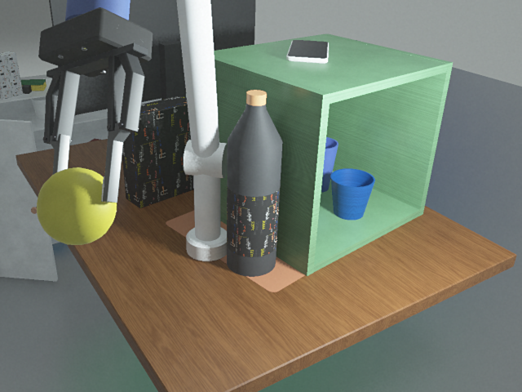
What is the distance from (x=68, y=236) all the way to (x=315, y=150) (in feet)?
1.554

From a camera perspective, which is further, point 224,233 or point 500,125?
point 500,125

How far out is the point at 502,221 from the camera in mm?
2878

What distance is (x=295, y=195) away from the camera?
903 mm

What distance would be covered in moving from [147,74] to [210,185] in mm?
482

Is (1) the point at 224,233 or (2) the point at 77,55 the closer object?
(2) the point at 77,55

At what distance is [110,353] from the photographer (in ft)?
6.323

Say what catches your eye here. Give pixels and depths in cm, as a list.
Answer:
- bottle (253, 189): 85.8 cm
- box (157, 153): 111.4 cm

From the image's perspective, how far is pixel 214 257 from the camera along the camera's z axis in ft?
3.165

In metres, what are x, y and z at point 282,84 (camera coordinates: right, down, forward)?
(0.034, -0.174, 0.851)

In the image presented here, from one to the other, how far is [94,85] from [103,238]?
1.219ft

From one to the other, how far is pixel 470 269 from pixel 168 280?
1.758ft

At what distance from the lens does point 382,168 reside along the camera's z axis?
1181 mm

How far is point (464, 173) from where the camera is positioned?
3.412 meters

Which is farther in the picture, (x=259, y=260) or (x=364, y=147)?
(x=364, y=147)

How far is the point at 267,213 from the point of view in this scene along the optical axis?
2.907 ft

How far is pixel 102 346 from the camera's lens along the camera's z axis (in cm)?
195.5

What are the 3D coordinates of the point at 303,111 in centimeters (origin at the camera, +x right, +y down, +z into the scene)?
(6.4, -13.0, 83.4)
